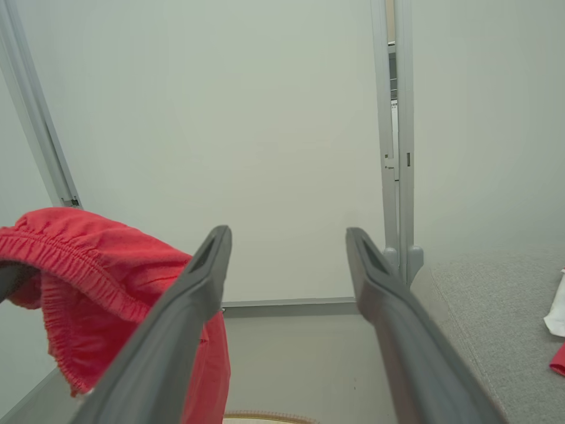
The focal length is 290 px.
[request] Depth of the held garment located at (96, 271) from the viewer?
a: 8.2 centimetres
b: 17.5 centimetres
[reply] b
[request] Tell me how far into the scene the spot at (540, 361) sits, measured from the camera.
a: 28.8 centimetres
b: 19.4 centimetres
[reply] a
[request] How far apart are the held garment located at (96, 271) and the spot at (66, 347) in real space, point to point?
a: 41.0 centimetres
b: 10.3 centimetres
c: 20.6 centimetres
d: 5.2 centimetres
[reply] d
[request] Compute the depth of the spot at (66, 347) in camera coordinates.
a: 3.7 centimetres
b: 10.5 centimetres
c: 6.3 centimetres
d: 17.5 centimetres
[reply] d
[request] How far back from the lens is the spot at (253, 329)?
a: 325.0 centimetres
b: 213.9 centimetres
c: 140.8 centimetres
d: 92.7 centimetres
[reply] d
[request] i need the depth for the spot at (413, 126)
a: 71.1 centimetres
b: 116.0 centimetres
[reply] a
[request] Which of these two is further from the camera: the spot at (93, 143), the spot at (358, 388)?
a: the spot at (358, 388)
b: the spot at (93, 143)
[reply] b
[request] Kindly provide the distance between the spot at (358, 388) and the spot at (540, 361).
a: 46.7 centimetres
b: 28.7 centimetres
c: 123.4 centimetres
d: 75.9 centimetres
[reply] a
